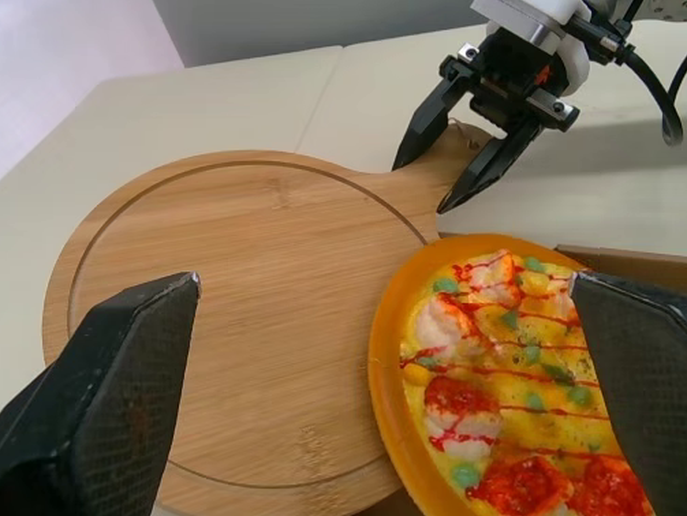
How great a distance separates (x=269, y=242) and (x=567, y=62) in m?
0.180

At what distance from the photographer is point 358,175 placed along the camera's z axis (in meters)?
0.311

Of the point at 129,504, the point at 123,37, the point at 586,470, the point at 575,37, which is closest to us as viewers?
the point at 129,504

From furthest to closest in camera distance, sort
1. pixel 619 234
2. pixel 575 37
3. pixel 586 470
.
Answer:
pixel 619 234 → pixel 575 37 → pixel 586 470

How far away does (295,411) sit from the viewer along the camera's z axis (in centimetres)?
22.1

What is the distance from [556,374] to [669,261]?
0.100 meters

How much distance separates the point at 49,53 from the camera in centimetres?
73.5

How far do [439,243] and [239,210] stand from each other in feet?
0.343

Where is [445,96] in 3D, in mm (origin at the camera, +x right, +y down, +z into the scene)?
(59, -95, 311)

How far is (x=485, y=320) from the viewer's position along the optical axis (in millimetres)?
232

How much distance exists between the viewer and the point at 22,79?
2.311 ft

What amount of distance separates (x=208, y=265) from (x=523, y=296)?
0.147 metres

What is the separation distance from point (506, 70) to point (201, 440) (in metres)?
0.232

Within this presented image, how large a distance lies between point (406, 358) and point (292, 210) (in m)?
0.106

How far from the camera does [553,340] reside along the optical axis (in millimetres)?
224

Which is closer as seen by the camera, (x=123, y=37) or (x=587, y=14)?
(x=587, y=14)

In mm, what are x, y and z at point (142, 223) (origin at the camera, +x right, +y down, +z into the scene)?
(-100, -17, 266)

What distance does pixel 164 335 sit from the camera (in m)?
0.082

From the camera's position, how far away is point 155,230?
26.5 cm

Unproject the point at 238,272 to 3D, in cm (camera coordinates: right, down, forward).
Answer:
(-5.1, 0.7, 26.1)

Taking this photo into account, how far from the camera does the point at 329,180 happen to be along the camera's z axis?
307 mm

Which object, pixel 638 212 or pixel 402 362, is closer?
pixel 402 362

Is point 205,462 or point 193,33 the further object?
point 193,33
